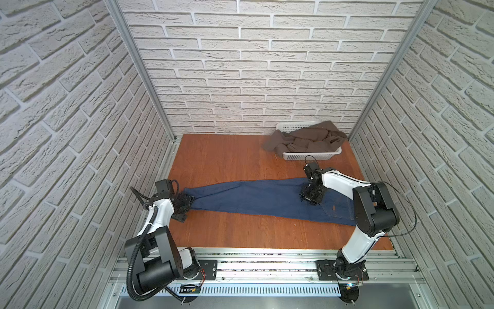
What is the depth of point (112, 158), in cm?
72.9
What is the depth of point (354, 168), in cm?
110.6
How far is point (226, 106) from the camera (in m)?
1.109
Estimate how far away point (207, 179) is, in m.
1.036
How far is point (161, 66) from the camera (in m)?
0.918
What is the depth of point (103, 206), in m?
0.690
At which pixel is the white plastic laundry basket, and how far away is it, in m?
(285, 127), 1.203 m
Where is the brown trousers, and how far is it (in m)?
(324, 135), 1.151 m
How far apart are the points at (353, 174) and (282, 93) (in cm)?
61.9
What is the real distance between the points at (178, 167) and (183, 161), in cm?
4.5
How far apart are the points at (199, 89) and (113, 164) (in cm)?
54.8
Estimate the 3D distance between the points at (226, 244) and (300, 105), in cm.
84.4
